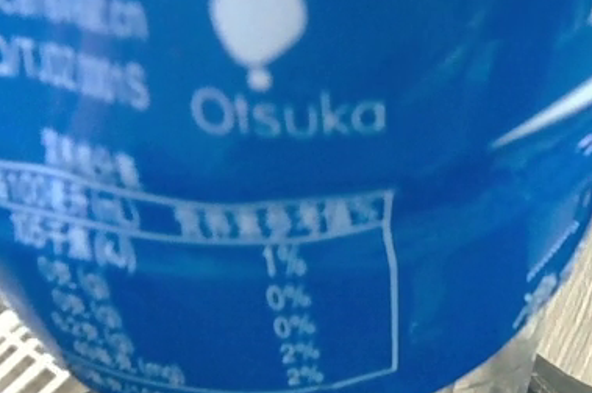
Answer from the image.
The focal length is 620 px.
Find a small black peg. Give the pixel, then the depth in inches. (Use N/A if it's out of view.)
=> N/A
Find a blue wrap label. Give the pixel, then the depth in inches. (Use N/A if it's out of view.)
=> (333, 201), 2.2 in
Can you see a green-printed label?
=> No
